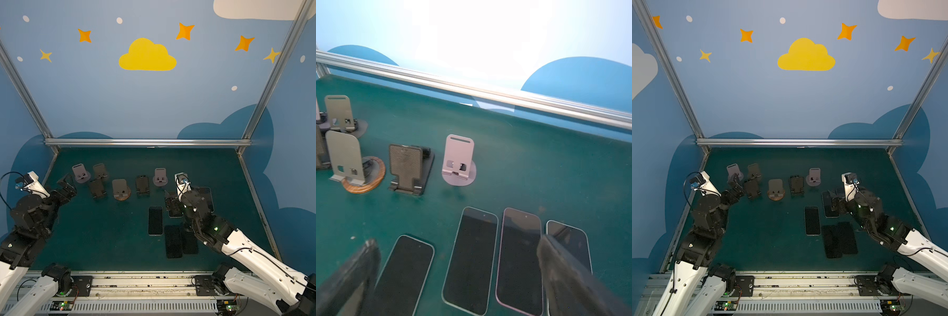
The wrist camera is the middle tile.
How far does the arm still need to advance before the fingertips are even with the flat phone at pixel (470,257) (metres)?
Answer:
0.130
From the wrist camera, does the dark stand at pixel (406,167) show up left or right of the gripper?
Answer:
left
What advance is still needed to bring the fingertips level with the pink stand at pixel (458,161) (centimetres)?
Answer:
25.4
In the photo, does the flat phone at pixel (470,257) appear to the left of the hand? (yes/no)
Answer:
No
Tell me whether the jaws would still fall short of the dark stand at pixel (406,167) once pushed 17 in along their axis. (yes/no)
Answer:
No
